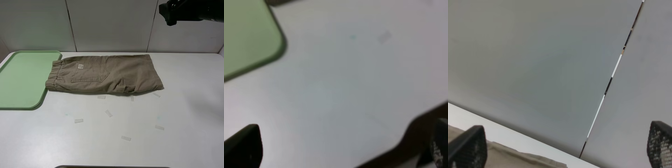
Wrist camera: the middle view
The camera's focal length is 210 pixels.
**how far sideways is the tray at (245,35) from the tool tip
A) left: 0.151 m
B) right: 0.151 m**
A) left: 0.151 m

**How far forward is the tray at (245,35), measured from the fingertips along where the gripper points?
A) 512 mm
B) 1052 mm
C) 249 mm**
C) 249 mm

